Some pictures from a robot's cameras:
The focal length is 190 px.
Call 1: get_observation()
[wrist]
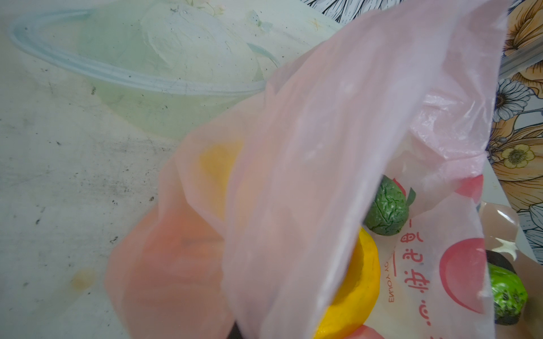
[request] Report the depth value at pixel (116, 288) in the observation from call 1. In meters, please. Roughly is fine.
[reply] 0.13 m
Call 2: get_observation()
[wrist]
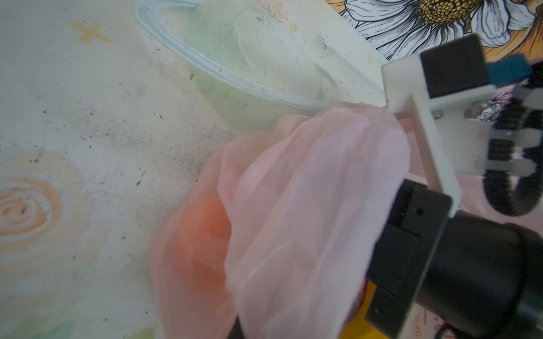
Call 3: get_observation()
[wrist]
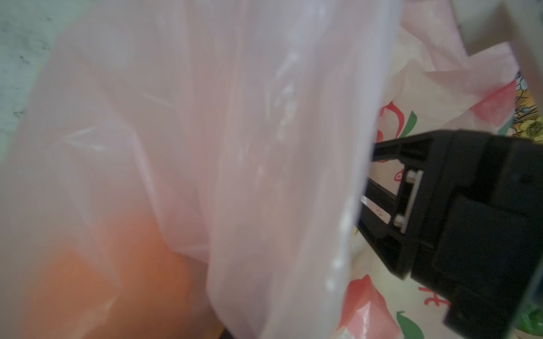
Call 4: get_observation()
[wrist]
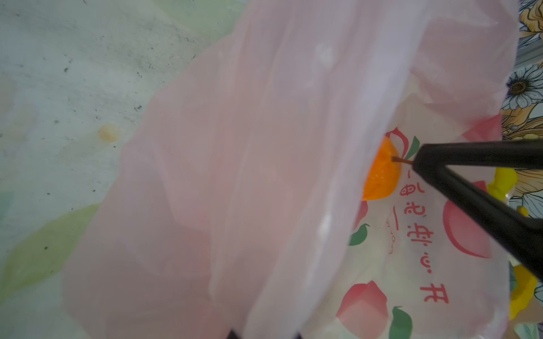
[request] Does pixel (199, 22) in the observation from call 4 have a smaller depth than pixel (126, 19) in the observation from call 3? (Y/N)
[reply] N
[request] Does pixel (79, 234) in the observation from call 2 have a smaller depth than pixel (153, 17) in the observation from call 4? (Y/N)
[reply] Y
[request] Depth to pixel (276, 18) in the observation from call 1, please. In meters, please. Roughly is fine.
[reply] 0.33 m
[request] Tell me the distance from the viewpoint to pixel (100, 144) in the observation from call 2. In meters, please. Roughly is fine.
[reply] 0.13 m
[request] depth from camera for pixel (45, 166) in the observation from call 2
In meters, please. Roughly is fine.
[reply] 0.12 m
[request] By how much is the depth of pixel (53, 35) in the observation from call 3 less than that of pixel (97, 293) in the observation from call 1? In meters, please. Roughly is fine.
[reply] 0.02 m
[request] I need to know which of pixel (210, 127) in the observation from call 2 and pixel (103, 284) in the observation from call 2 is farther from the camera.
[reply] Pixel (210, 127) in the observation from call 2
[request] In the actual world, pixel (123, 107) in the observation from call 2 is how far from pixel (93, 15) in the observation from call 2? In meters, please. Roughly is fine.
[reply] 0.08 m
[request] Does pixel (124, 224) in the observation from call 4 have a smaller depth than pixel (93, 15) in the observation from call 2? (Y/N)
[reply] Y
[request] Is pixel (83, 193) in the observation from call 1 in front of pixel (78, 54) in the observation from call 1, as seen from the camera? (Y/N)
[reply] Y
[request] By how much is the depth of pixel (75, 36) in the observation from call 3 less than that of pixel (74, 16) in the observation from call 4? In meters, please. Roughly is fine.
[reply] 0.03 m
